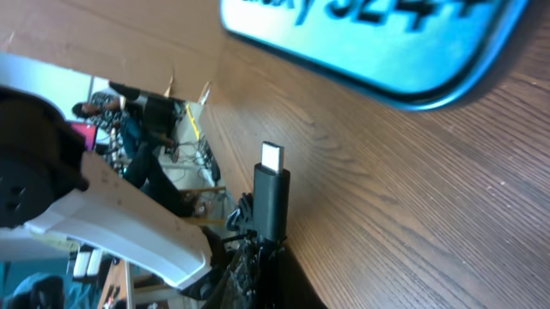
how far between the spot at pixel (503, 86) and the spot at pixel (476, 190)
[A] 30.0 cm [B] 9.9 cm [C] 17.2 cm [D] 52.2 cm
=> [B] 9.9 cm
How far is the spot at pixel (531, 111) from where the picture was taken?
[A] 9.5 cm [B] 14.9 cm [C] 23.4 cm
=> [C] 23.4 cm
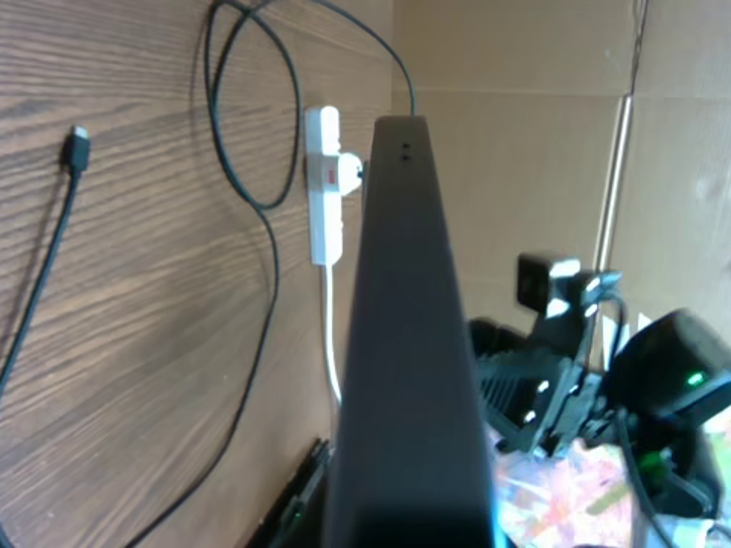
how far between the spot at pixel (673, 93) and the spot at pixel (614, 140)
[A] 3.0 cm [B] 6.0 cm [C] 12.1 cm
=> [C] 12.1 cm
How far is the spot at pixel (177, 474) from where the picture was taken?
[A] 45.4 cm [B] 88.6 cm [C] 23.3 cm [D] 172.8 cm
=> [A] 45.4 cm
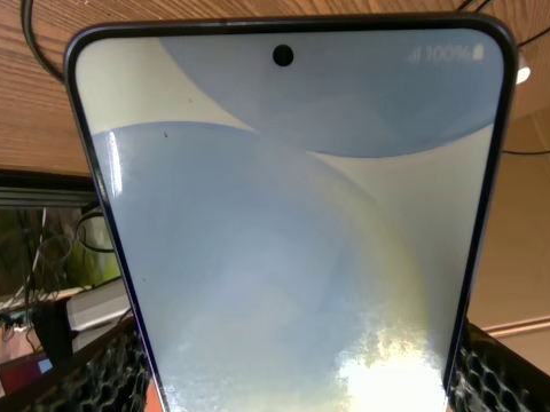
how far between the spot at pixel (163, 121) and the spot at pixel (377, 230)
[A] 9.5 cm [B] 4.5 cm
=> [B] 4.5 cm
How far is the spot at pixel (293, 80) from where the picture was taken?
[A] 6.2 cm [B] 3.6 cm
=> [A] 6.2 cm
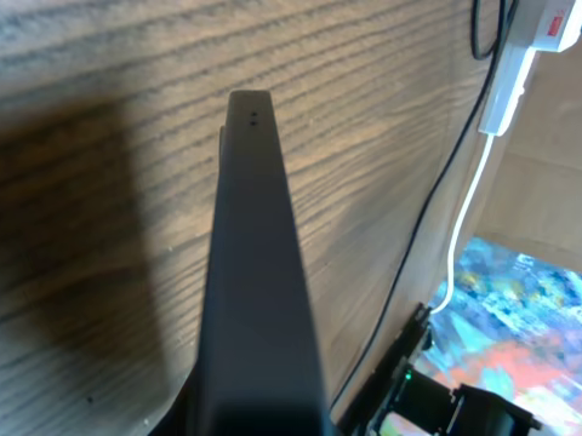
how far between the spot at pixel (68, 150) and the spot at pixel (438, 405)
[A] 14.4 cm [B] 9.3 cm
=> [B] 9.3 cm
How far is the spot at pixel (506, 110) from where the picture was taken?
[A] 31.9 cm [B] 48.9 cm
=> [B] 48.9 cm
